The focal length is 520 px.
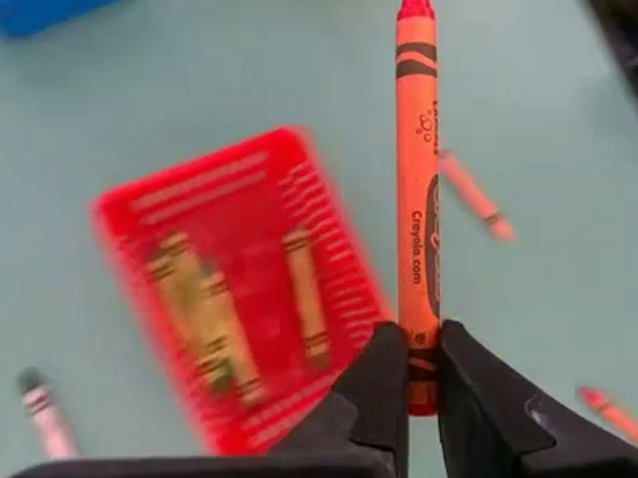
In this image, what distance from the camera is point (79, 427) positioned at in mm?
296

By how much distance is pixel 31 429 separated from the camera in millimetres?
291

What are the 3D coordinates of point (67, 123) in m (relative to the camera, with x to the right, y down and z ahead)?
(-0.144, -0.066, 0.318)

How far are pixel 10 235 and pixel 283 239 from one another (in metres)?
0.151

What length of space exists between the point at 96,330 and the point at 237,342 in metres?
0.078

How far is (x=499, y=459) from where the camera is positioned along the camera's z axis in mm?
59

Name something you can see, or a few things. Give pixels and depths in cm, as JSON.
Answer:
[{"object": "orange crayon", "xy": [416, 194], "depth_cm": 10.1}]

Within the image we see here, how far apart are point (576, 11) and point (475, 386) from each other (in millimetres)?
437

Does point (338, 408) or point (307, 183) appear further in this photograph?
point (307, 183)

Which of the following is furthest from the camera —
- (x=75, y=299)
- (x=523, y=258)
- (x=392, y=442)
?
(x=523, y=258)

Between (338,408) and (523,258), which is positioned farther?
(523,258)

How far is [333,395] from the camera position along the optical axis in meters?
0.074

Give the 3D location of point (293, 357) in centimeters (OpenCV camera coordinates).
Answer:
(-1.5, 7.4, 32.3)

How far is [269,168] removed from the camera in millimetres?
305

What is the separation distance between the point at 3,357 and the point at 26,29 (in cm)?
18.2

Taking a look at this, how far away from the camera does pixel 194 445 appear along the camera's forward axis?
1.002ft

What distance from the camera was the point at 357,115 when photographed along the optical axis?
357 mm

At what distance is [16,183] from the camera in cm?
30.8
